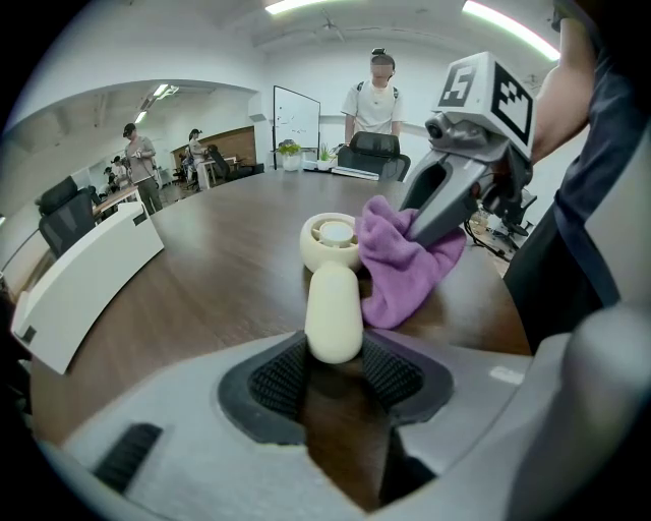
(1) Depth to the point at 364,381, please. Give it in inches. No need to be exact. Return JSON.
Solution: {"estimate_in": 3}
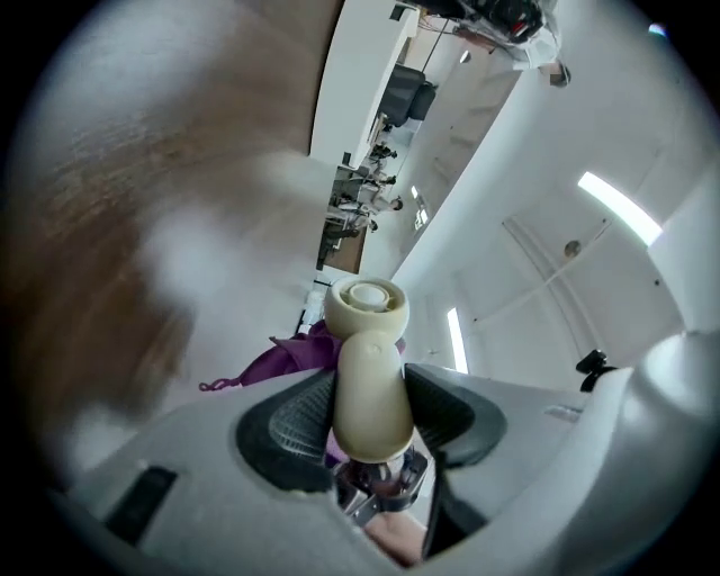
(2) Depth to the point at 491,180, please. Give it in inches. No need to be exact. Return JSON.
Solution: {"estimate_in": 84}
